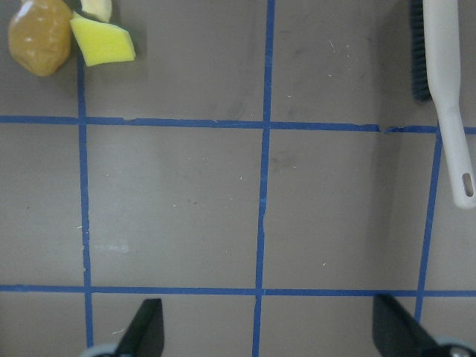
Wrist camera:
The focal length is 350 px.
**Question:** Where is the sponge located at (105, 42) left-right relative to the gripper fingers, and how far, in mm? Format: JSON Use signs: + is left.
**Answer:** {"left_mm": 174}

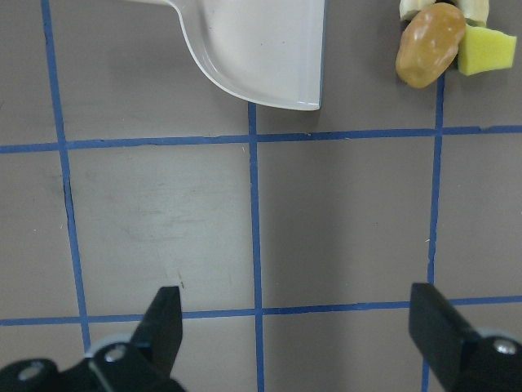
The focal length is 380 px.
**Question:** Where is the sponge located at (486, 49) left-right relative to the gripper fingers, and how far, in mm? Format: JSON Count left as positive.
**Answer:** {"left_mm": -236}

